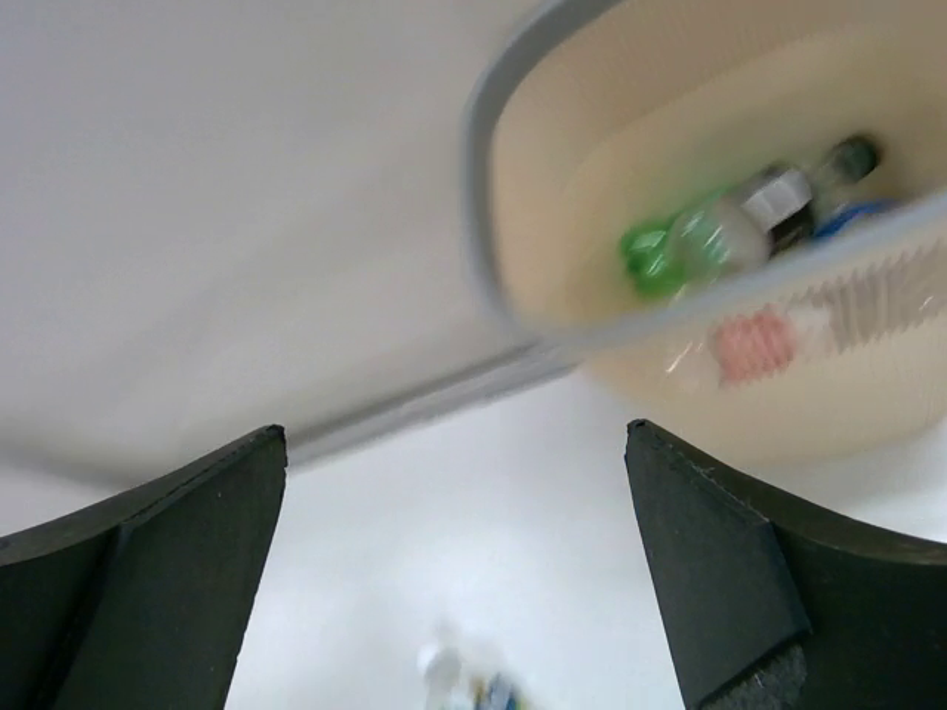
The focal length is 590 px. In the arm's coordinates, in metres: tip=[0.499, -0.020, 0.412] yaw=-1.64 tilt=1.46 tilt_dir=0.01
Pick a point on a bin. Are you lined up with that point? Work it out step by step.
Bin: at (486, 178)
Spot straight below the gripper: (768, 620)
Error right in the image ≈ -0.046 m
Error up in the image ≈ 0.211 m
Image right, in the arm's axes = (cos(yaw), sin(yaw)) = (cos(-1.64), sin(-1.64)) = (-0.069, -0.998)
Image up, in the arm's axes = (-sin(yaw), cos(yaw)) = (0.998, -0.069)
Move = error right × image right + error up × image up = -0.046 × (-0.069, -0.998) + 0.211 × (0.998, -0.069) = (0.214, 0.031) m
Goal = tip + move = (0.499, -0.020) + (0.214, 0.031) = (0.713, 0.011) m
Length of the move = √(0.214² + 0.031²) = 0.216 m
Lined up (within 0.02 m)? 0.216 ≥ 0.02, so no
